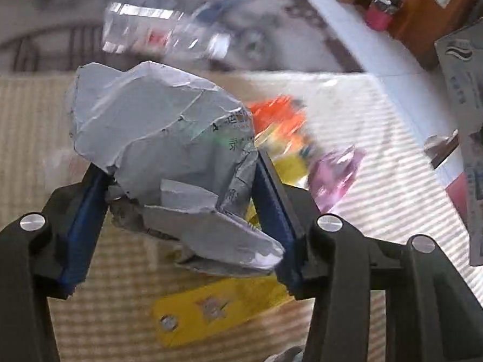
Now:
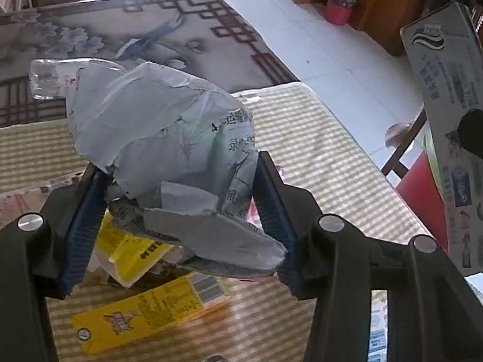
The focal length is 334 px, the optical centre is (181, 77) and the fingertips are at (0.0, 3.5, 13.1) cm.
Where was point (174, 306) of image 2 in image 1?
[272, 292]
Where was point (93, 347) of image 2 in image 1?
[178, 338]
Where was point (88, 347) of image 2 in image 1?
[171, 339]
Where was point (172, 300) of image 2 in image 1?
[271, 284]
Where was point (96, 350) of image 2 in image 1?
[179, 342]
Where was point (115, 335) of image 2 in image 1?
[205, 324]
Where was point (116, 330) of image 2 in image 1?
[207, 319]
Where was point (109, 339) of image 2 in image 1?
[198, 328]
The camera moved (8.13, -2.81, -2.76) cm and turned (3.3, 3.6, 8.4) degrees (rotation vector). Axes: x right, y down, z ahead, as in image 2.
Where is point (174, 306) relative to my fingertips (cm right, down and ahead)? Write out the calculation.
Match in image 1: (272, 292)
Lens distortion: too large to triangulate
Estimated depth: about 22.1 cm
Right of the camera: about -0.6 cm
Down from the camera: about 18.3 cm
From the fingertips = (right, down, depth) - fingertips = (-0.6, 18.3, 22.1) - (0.0, 3.5, 13.1) = (-0.6, 14.8, 9.0) cm
Between the fingers? no
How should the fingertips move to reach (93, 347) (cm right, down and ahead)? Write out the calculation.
Match in image 1: (178, 338)
Lens distortion: too large to triangulate
Estimated depth: about 18.8 cm
Right of the camera: about -6.8 cm
Down from the camera: about 20.9 cm
From the fingertips = (right, down, depth) - fingertips = (-6.8, 20.9, 18.8) - (0.0, 3.5, 13.1) = (-6.8, 17.4, 5.7) cm
Between the fingers? no
